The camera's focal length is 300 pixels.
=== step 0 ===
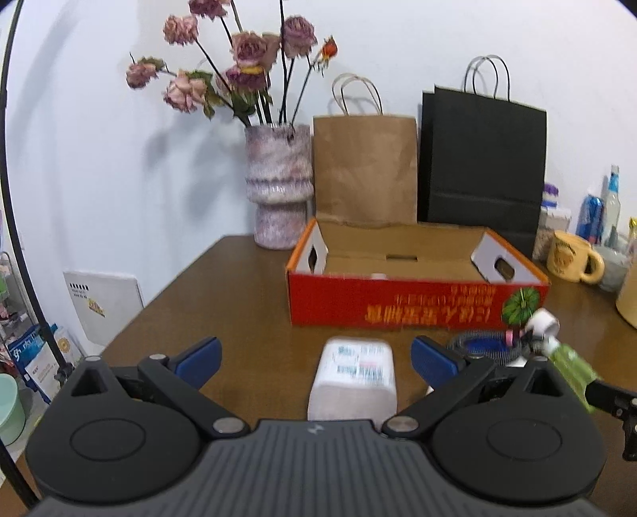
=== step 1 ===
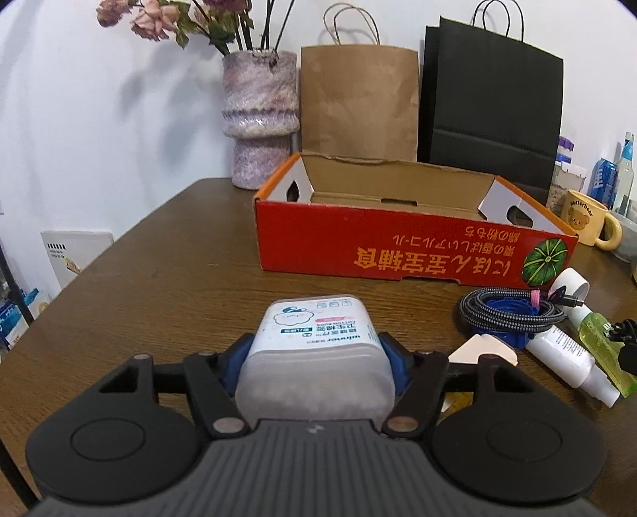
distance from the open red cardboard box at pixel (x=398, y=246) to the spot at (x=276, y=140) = 315 mm
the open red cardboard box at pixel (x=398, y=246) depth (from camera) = 246 mm
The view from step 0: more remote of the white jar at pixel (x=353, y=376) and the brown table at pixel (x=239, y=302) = The brown table
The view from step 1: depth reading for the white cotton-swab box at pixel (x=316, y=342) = 108 mm
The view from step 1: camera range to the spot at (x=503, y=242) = 230 mm
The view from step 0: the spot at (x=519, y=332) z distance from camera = 266 mm
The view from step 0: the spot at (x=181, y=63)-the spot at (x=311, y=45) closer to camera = The spot at (x=311, y=45)
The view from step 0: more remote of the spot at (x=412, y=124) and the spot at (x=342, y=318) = The spot at (x=412, y=124)
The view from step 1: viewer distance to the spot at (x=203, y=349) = 192 mm
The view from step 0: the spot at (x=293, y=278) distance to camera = 320 mm
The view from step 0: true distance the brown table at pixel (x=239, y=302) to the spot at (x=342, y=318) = 147 mm
